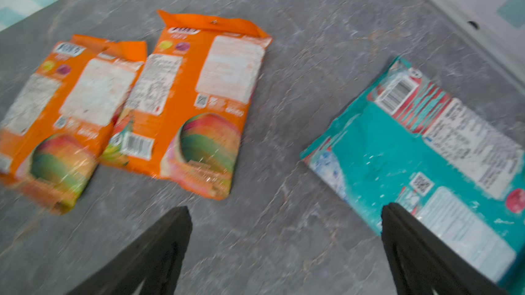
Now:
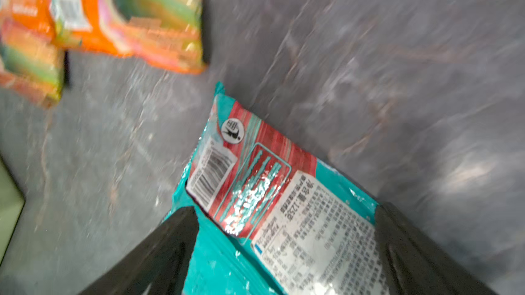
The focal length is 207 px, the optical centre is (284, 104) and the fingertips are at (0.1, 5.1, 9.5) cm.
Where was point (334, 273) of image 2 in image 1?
out of view
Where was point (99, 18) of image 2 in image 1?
[164, 155]
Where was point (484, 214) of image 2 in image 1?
out of view
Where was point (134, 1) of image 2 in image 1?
[196, 152]
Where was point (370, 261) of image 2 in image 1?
out of view
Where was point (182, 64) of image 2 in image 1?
[212, 192]
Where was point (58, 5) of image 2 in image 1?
[125, 138]
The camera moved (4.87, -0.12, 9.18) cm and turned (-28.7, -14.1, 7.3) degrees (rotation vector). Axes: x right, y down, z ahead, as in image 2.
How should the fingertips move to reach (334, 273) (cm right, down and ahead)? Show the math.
Match in image 1: out of view, so can't triangulate
Depth by eye ≈ 8.8 cm
Right of the camera ≈ 2.1 cm
Down from the camera ≈ 6.7 cm
Offset = (right, down, depth) − fingertips = (2.1, 6.7, 8.8) − (0.1, 5.1, 9.5) = (2.0, 1.6, -0.7) cm
Would closing now pinch that exact spot? maybe
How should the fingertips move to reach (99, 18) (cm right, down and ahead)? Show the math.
Match in image 1: (164, 155)
Lens distortion: small
Corrected for the turn = (164, 155) rotated by (28.7, 14.1, -7.3) degrees = (226, 59)
Parallax in x = 226 − 99 = 127 px
Pixels from centre = 226 − 284 = -58 px
Depth = (focal length × move right − pixels from centre × move ahead) / parallax = (207 × 4.87 − (-58) × 9.18) / 127 = (1008.09 − (-532.44)) / 127 = 1540.53 / 127 = 12.1 cm
Right of the camera ≈ -10.9 cm
Down from the camera ≈ -4.7 cm
Offset = (right, down, depth) − fingertips = (-10.9, -4.7, 12.1) − (0.1, 5.1, 9.5) = (-11.0, -9.8, 2.6) cm
Would closing now pinch that exact spot? no
